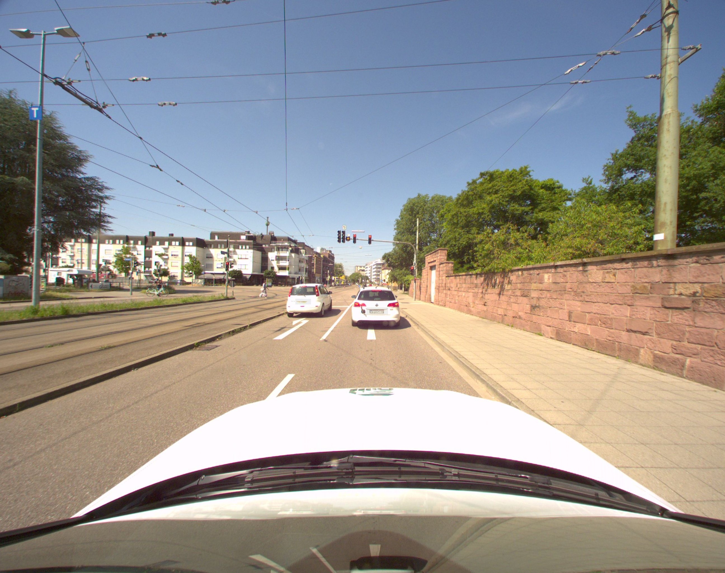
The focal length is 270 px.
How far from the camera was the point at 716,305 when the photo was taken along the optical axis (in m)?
3.67

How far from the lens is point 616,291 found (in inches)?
203

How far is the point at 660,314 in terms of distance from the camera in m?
4.39

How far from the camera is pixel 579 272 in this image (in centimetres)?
610

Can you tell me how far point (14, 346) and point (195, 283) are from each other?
235ft

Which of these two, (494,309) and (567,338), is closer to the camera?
(567,338)

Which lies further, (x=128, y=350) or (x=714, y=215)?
(x=714, y=215)

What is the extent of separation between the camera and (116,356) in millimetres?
5411

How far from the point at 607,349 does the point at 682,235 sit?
67.4 ft

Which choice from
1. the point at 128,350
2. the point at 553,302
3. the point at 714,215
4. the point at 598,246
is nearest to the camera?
the point at 128,350

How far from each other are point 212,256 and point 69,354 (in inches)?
3148

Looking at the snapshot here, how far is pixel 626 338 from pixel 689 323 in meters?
1.05

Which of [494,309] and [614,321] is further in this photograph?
[494,309]

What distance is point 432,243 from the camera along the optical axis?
33.9 m

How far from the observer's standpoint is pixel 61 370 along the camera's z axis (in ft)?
14.9

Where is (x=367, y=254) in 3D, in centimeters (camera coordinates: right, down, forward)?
(-12, -751, 6852)

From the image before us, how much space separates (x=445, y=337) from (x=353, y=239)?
18.7 meters

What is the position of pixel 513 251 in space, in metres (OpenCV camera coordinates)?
(5.15, -1.18, 9.54)

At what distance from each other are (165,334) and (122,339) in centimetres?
91

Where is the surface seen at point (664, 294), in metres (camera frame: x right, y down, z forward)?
(4.74, 0.15, 4.33)

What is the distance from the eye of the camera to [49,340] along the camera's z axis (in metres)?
6.58

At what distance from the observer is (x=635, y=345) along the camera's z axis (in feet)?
15.7

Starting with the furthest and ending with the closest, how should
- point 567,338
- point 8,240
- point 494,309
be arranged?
point 8,240 → point 494,309 → point 567,338
